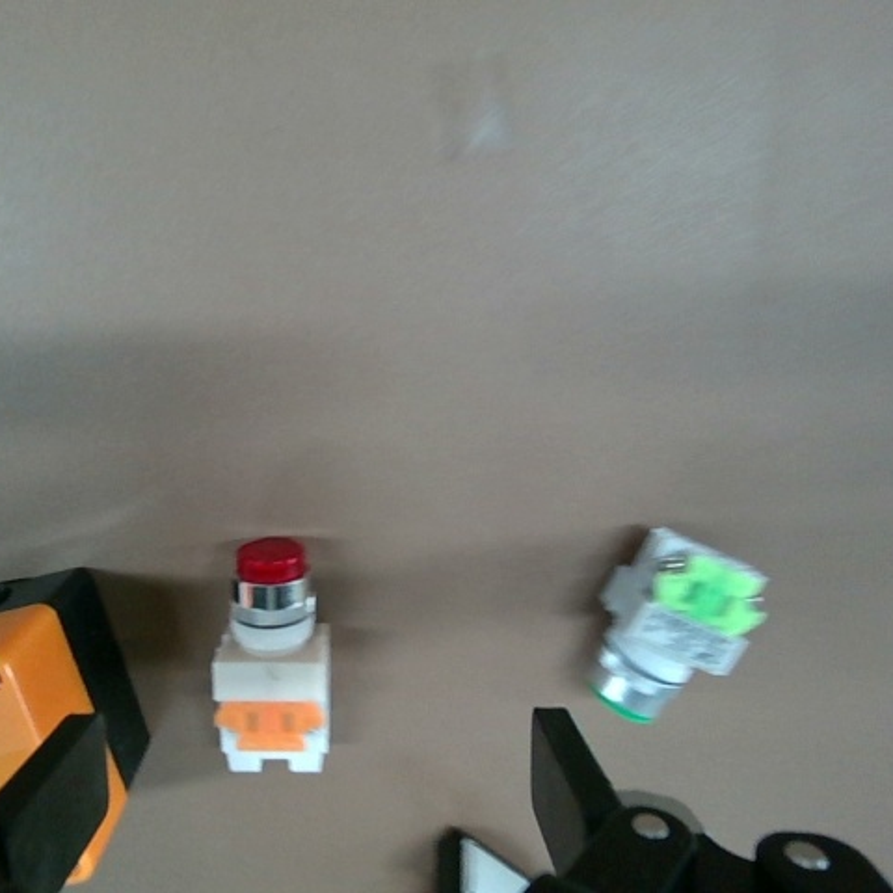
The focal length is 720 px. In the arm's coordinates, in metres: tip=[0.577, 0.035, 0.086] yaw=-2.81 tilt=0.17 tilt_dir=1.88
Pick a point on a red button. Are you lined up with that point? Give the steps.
Red button: at (270, 562)
Spot straight below the gripper: (339, 562)
Offset right in the picture ≈ -0.021 m
Offset up in the picture ≈ 0.010 m
Picture right, in the arm's axes = (cos(yaw), sin(yaw)) = (cos(-2.81), sin(-2.81)) = (-0.946, -0.326)
Picture up, in the arm's axes = (-sin(yaw), cos(yaw)) = (0.326, -0.946)
Move = offset right × picture right + offset up × picture up = -0.021 × (-0.946, -0.326) + 0.010 × (0.326, -0.946) = (0.023, -0.003) m
Target = tip + move = (0.577, 0.035) + (0.023, -0.003) = (0.600, 0.032) m
Distance to move = √(0.023² + (-0.003)²) = 0.023 m
Lined up (within 0.02 m)? 0.023 ≥ 0.02, so no
